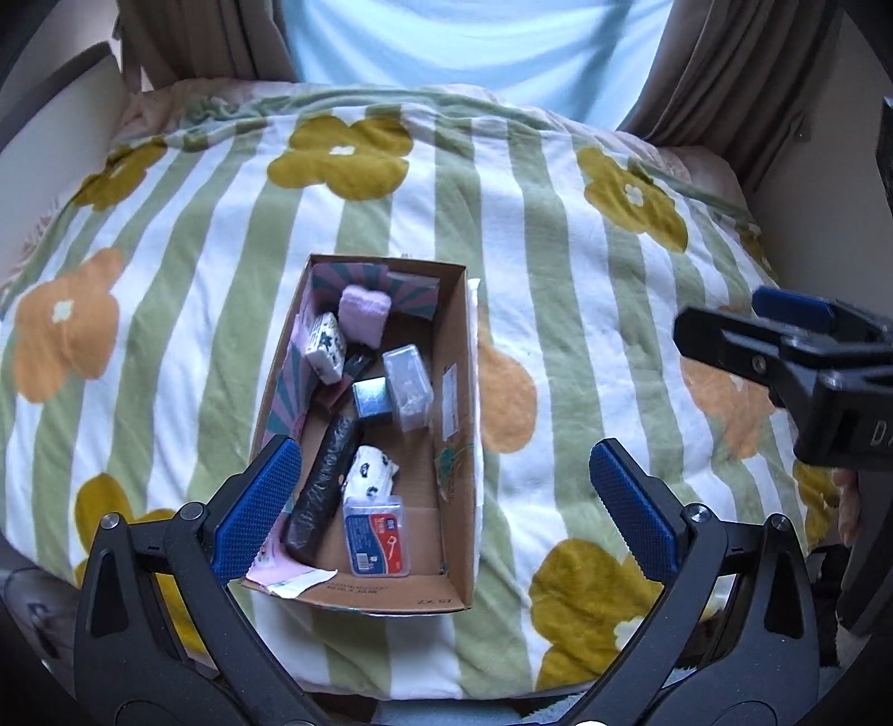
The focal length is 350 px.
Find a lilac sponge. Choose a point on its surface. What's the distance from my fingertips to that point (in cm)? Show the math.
Where the fingertips would meet: at (445, 432), depth ≈ 13.1 cm
Lilac sponge: at (364, 308), depth ≈ 33.4 cm
Forward = object depth - fingertip depth = 33.4 - 13.1 = 20.3 cm
Right of the fingertips ≈ -8.1 cm
Down from the fingertips ≈ -6.9 cm
Distance = sqrt(forward^2 + right^2 + down^2) = sqrt(20.3^2 + (-8.1)^2 + (-6.9)^2) = 22.9 cm
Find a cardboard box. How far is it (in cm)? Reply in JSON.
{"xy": [441, 515], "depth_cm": 28.9}
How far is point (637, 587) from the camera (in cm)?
25.8
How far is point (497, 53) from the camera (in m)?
0.71
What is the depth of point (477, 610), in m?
0.25
